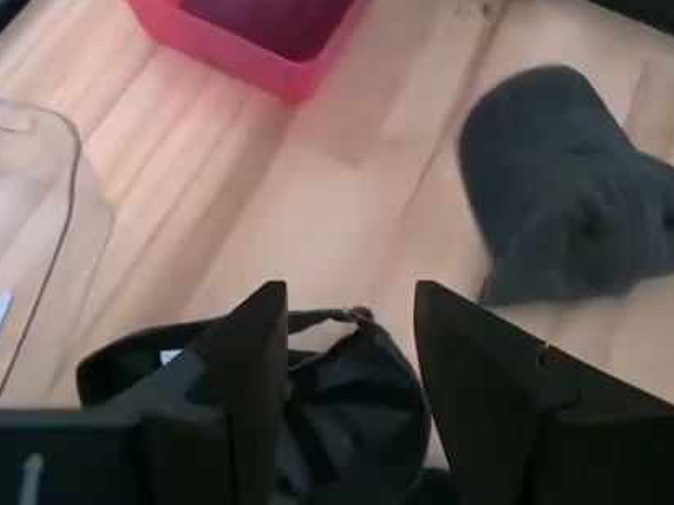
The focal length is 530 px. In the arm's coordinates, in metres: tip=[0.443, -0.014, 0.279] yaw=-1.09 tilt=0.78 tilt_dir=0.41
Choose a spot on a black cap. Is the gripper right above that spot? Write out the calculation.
Black cap: at (310, 409)
Spot straight below the gripper: (297, 410)
Gap right in the image ≈ 0.009 m
Gap up in the image ≈ 0.001 m
Image right, in the arm's axes = (cos(yaw), sin(yaw)) = (cos(-1.09), sin(-1.09)) = (0.462, -0.887)
Image up, in the arm's axes = (-sin(yaw), cos(yaw)) = (0.887, 0.462)
Move = gap right × image right + gap up × image up = 0.009 × (0.462, -0.887) + 0.001 × (0.887, 0.462) = (0.005, -0.008) m
New position = tip + move = (0.443, -0.014) + (0.005, -0.008) = (0.448, -0.022) m
Distance to move = √(0.005² + (-0.008)²) = 0.009 m
Lined up (within 0.02 m)? 0.009 < 0.02, so yes
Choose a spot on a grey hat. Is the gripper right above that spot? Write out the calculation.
Grey hat: at (578, 196)
Spot straight below the gripper: (297, 410)
Gap right in the image ≈ 0.186 m
Gap up in the image ≈ 0.130 m
Image right, in the arm's axes = (cos(yaw), sin(yaw)) = (cos(-1.09), sin(-1.09)) = (0.462, -0.887)
Image up, in the arm's axes = (-sin(yaw), cos(yaw)) = (0.887, 0.462)
Move = gap right × image right + gap up × image up = 0.186 × (0.462, -0.887) + 0.130 × (0.887, 0.462) = (0.201, -0.105) m
New position = tip + move = (0.443, -0.014) + (0.201, -0.105) = (0.644, -0.119) m
Distance to move = √(0.201² + (-0.105)²) = 0.227 m
Lined up (within 0.02 m)? 0.227 ≥ 0.02, so no
